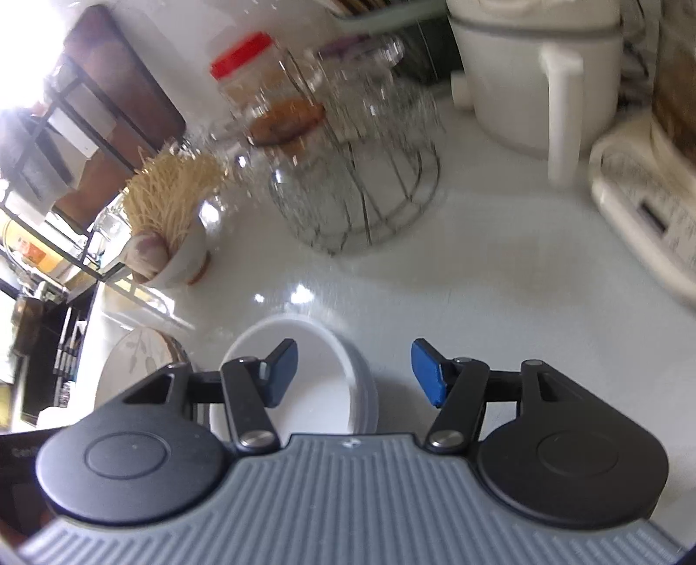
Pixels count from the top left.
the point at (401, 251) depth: 277 mm
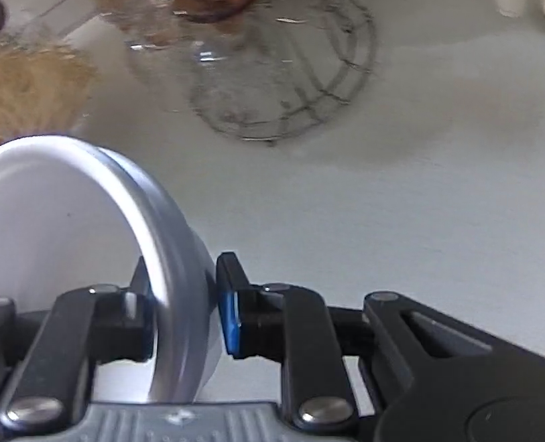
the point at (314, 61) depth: 384 mm
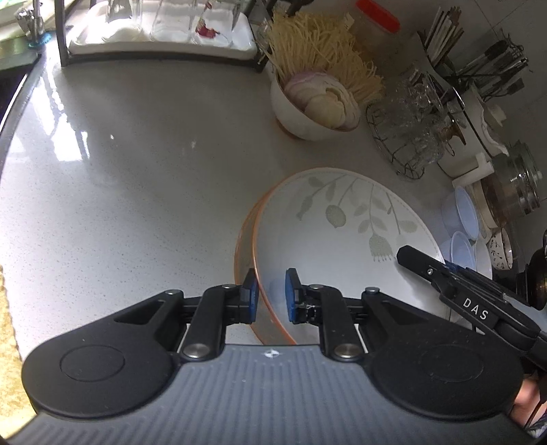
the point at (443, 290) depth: 152 mm
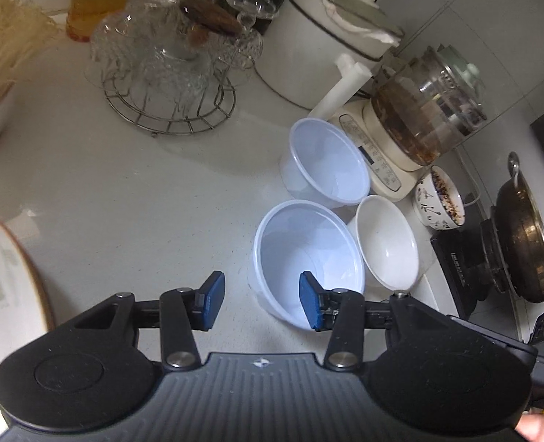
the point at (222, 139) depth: 298 mm
